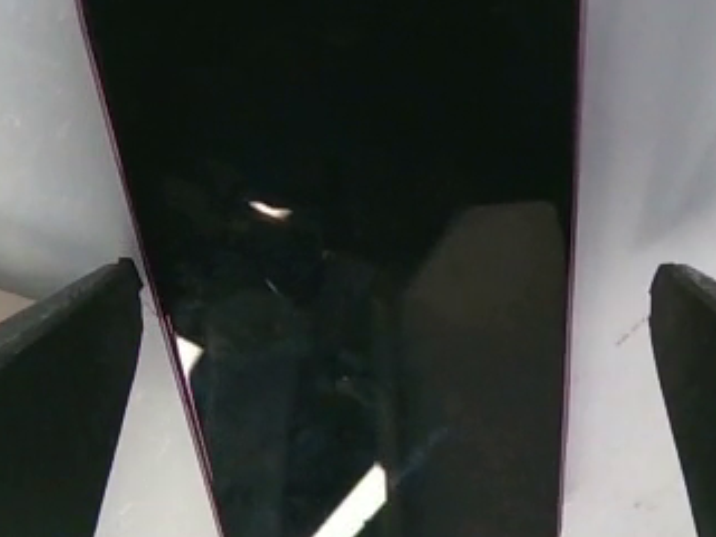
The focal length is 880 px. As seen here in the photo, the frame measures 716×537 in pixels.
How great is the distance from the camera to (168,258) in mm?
145

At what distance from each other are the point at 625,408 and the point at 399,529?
0.053 metres

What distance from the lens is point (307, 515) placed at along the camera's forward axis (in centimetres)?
18.4

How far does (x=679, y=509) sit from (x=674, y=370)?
0.075 m

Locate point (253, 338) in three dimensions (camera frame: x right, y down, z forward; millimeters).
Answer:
(-18, 12, 156)

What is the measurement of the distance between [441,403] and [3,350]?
0.280 ft

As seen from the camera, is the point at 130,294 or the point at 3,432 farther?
the point at 130,294

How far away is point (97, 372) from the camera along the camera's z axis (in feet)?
0.435

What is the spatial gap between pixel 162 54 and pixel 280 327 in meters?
0.053

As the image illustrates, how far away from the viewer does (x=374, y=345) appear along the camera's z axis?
15.8cm

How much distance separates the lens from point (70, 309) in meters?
0.123

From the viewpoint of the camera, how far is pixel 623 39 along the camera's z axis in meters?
0.133

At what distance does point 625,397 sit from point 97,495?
10.2 cm

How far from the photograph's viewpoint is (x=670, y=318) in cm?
13.8

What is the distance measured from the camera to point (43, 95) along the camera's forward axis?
0.135 meters

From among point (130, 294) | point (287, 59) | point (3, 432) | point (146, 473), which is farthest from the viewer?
point (146, 473)

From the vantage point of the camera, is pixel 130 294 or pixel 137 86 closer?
pixel 137 86

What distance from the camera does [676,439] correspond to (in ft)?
0.449

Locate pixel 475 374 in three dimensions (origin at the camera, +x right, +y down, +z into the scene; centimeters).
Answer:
(2.2, 1.9, 16.3)

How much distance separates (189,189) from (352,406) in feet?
0.178

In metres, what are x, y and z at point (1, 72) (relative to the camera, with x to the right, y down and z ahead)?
(-0.054, -0.030, 0.132)

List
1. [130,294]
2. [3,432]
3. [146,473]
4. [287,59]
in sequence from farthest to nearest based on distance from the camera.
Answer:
[146,473] → [130,294] → [287,59] → [3,432]

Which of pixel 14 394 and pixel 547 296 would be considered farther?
pixel 547 296
